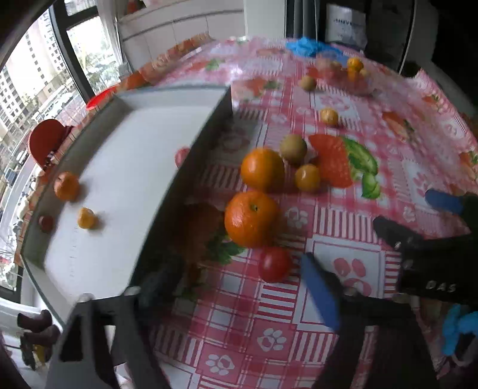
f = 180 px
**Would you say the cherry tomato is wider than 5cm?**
No.

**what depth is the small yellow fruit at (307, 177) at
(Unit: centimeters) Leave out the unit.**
14.0

